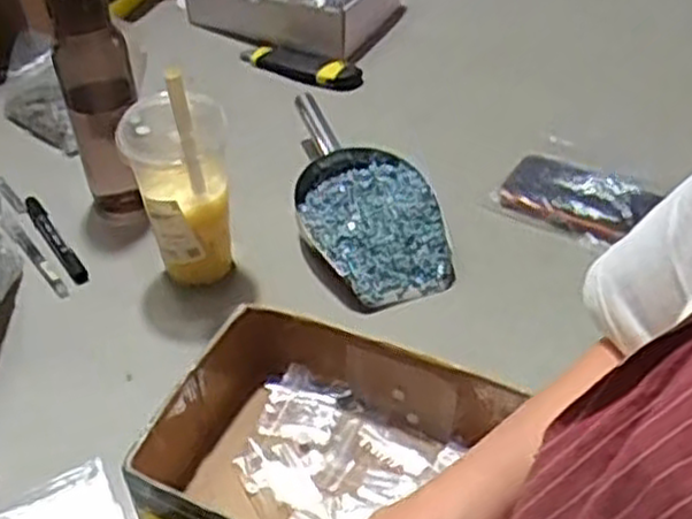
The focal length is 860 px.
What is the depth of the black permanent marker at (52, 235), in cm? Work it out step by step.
Edges: (26, 198), (84, 283)
Physical size across the line of sight ≈ 10.1 cm
Size in the image = √((84 - 26)² + (283 - 198)²) = 103 px
Depth = focal length × physical size / size in the image = 860 × 10.1 / 103 = 84.3 cm
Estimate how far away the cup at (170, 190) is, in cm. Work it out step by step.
Edges: (153, 94), (225, 277)
Physical size across the line of sight ≈ 16.8 cm
Size in the image = √((225 - 153)² + (277 - 94)²) = 197 px
Depth = focal length × physical size / size in the image = 860 × 16.8 / 197 = 73.3 cm
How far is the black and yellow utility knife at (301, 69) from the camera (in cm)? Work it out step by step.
Edges: (240, 54), (363, 81)
Physical size across the line of sight ≈ 15.0 cm
Size in the image = √((363 - 240)² + (81 - 54)²) = 126 px
Depth = focal length × physical size / size in the image = 860 × 15.0 / 126 = 102.4 cm
